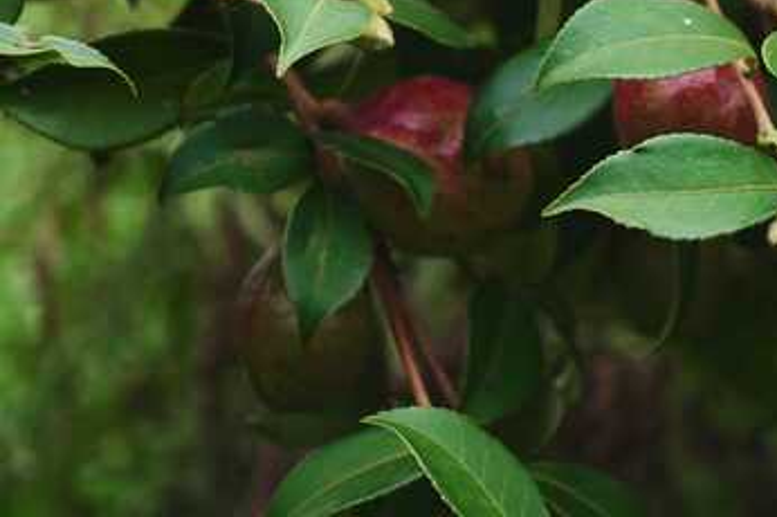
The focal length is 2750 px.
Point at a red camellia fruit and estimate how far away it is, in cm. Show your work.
Position in the image: (452, 176)
Endpoints: (385, 88), (483, 239)
Span in pixels = sqrt((483 - 385)^2 + (239 - 88)^2) = 180 px
Physical span: about 5.7 cm
Depth = focal length * physical span / span in pixels = 2750 * 5.7 / 180 = 87.1 cm
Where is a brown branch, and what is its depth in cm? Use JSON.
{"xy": [748, 82], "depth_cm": 77.8}
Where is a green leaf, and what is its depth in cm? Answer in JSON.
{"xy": [681, 187], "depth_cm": 71.4}
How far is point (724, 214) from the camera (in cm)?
71.3
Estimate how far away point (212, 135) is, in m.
0.85
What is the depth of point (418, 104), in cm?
87.0
